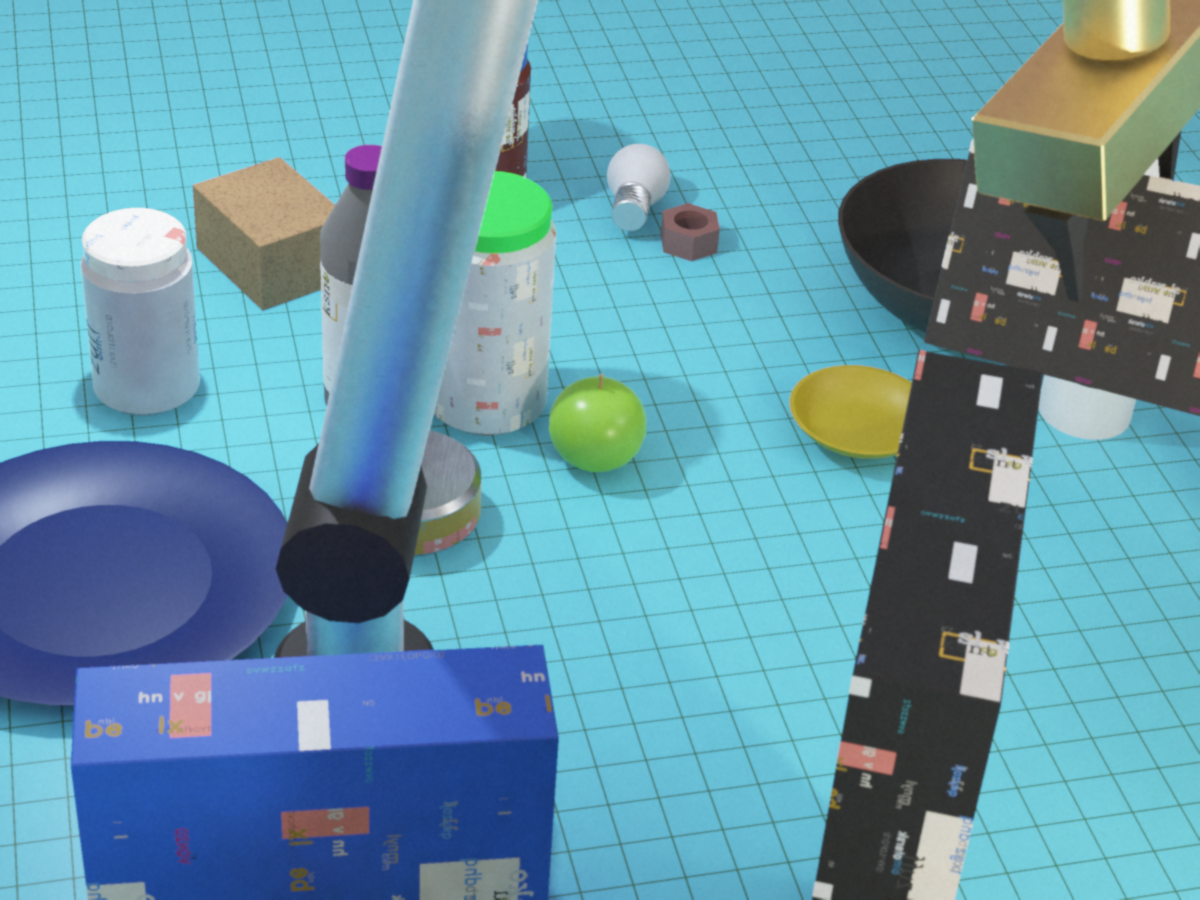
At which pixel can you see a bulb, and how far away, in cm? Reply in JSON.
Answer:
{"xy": [636, 184], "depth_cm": 158.1}

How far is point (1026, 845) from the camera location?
1.166m

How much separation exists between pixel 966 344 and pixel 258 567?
1.487ft

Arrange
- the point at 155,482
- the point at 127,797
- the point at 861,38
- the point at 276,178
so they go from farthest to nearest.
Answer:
the point at 861,38 → the point at 276,178 → the point at 155,482 → the point at 127,797

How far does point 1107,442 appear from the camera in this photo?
4.717ft

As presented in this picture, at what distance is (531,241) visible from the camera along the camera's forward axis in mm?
1323

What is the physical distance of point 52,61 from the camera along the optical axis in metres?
1.736

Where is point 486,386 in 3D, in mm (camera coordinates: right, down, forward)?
(-70, -39, 1374)

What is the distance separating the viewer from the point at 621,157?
1597 mm

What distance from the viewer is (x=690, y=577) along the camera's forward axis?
131.4 centimetres

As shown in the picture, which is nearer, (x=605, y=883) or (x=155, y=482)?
(x=605, y=883)

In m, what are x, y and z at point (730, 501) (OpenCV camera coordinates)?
(0.080, 0.031, 1.370)

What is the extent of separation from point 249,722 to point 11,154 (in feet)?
2.554

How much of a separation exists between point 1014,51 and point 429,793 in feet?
3.462

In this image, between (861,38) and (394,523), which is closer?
(394,523)

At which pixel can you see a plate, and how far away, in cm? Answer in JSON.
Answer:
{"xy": [129, 562], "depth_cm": 128.9}

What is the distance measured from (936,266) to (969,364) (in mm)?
666

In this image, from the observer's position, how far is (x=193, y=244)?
1.552 meters

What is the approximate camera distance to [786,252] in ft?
5.208
